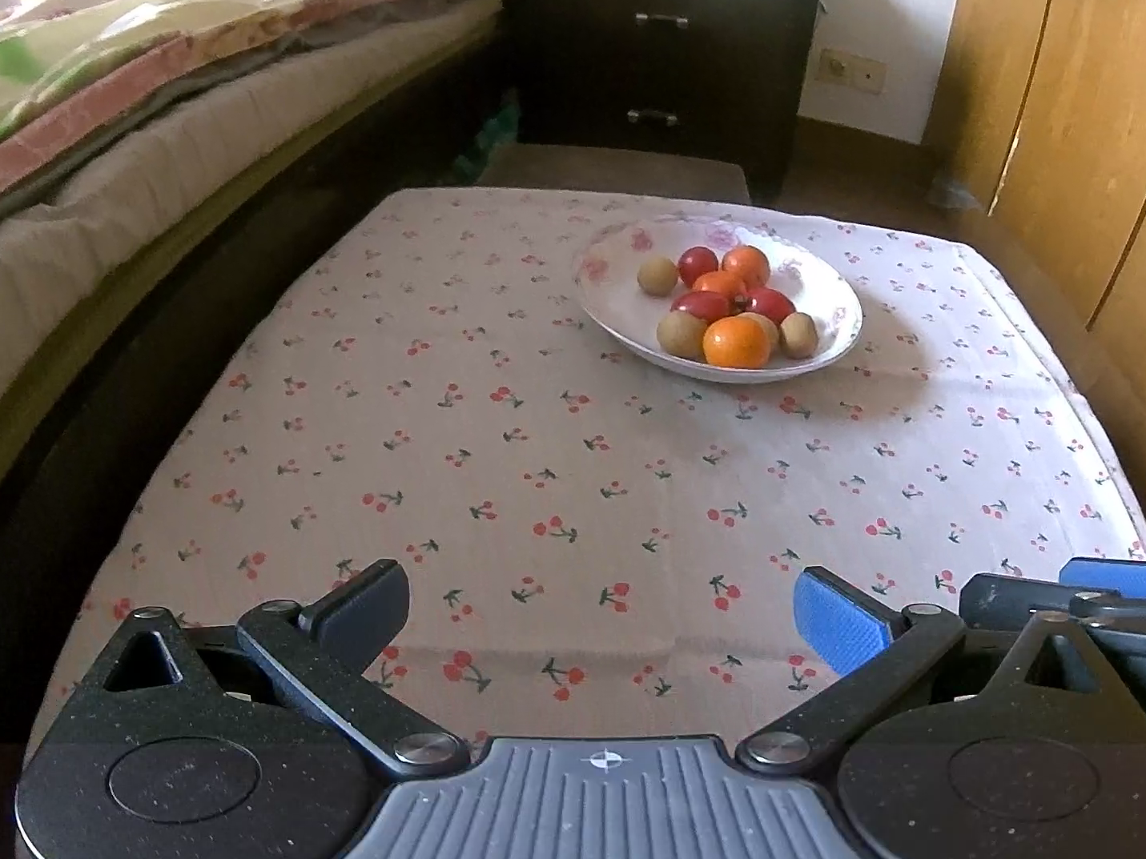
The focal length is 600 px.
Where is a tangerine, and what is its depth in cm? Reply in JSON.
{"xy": [737, 341], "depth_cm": 30.6}
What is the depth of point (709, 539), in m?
0.27
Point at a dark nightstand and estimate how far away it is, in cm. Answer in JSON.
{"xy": [657, 52], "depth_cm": 93.4}
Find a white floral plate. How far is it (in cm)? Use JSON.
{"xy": [605, 269], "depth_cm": 38.5}
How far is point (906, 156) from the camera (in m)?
1.32
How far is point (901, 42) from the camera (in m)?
1.13
